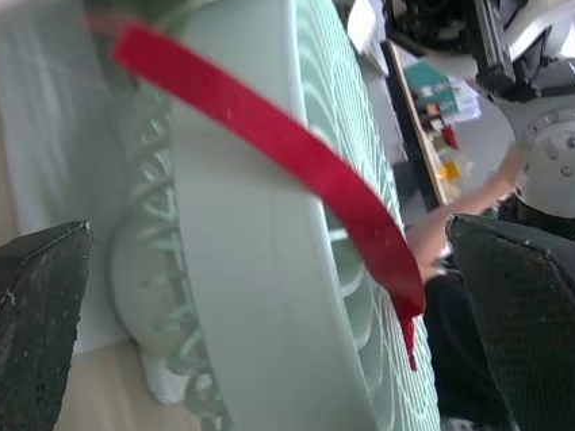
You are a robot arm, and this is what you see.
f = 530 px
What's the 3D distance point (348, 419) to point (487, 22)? 19.0 cm
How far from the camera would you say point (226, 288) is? 9.1 cm
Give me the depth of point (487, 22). 22.2 cm
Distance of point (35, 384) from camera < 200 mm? yep
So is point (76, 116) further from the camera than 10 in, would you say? nope
